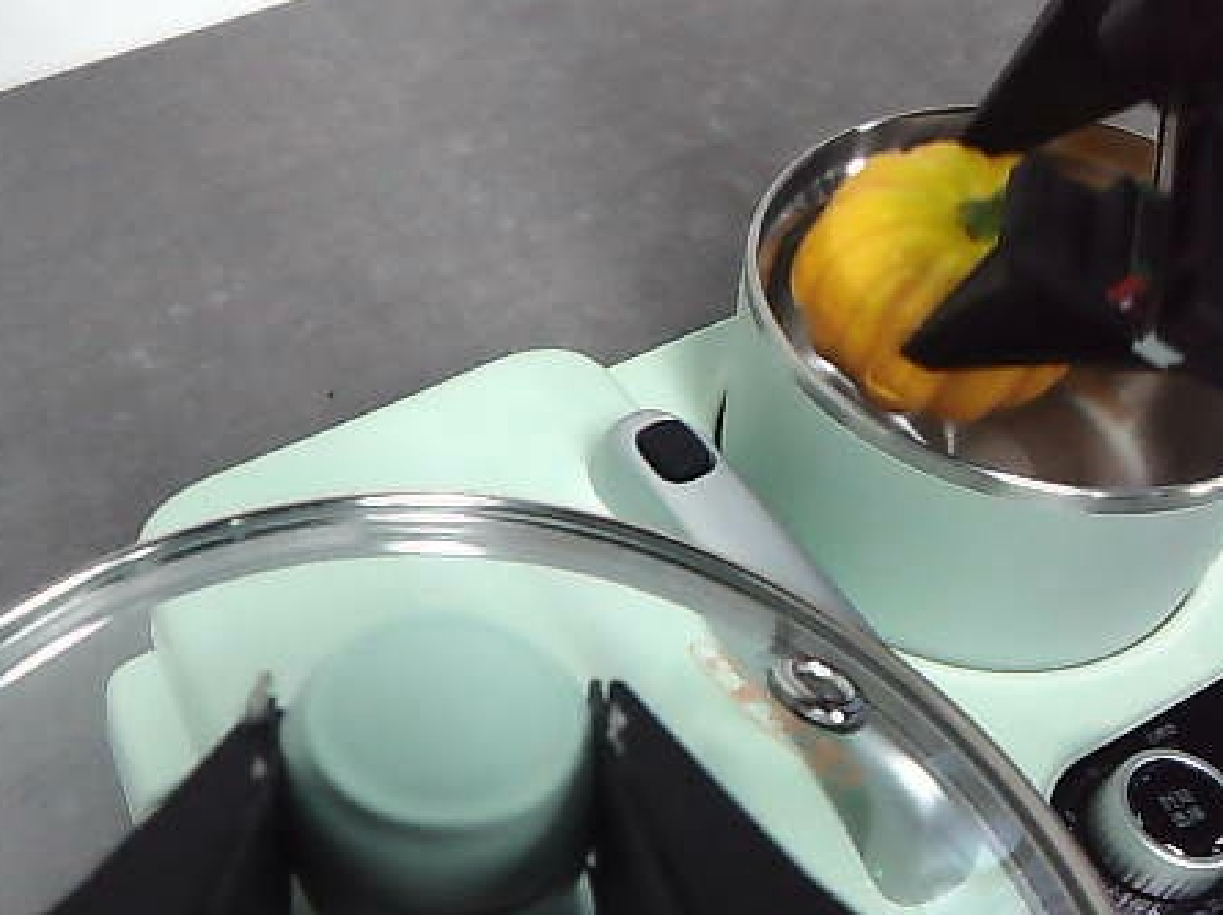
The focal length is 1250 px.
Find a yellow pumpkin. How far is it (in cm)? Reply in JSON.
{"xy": [905, 229], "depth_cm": 35.3}
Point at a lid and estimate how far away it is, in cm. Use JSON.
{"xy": [9, 770], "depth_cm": 17.0}
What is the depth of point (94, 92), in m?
0.67
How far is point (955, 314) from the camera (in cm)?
33.5
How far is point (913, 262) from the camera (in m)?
0.35
